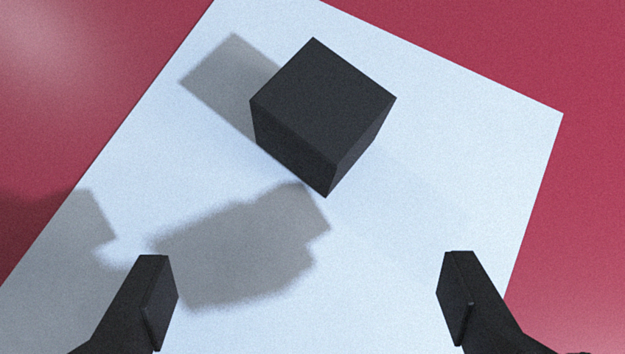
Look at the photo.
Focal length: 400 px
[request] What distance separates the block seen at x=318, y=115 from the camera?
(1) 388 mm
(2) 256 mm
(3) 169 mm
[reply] 3
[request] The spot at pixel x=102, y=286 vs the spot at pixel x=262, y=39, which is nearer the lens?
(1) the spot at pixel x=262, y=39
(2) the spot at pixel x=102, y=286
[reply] 2
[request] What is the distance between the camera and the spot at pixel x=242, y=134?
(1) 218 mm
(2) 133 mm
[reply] 1
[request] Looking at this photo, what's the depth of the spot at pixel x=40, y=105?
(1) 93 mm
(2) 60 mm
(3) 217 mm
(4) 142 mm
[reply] 3
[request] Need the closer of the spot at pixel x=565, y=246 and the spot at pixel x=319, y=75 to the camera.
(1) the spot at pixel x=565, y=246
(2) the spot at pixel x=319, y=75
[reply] 2
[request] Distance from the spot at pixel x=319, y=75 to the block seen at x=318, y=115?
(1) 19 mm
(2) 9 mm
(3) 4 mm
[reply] 1
